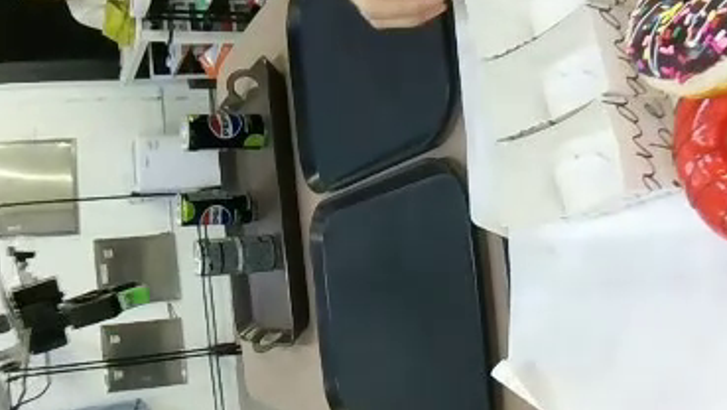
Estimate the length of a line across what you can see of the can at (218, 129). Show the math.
True size ≈ 11.6 cm
Endpoints: (181, 130), (264, 128)
Size in pixels = √((264 − 181)² + (130 − 128)²) = 83 px
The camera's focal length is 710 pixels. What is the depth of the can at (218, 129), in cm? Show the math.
Depth = focal length × true size / size in pixels = 710 × 11.6 / 83 = 99.2 cm
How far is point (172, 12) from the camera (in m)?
2.87
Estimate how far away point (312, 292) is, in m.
0.88
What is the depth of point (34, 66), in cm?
430.5
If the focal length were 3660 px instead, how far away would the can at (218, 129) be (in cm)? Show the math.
Depth = focal length × true size / size in pixels = 3660 × 11.6 / 83 = 511.5 cm
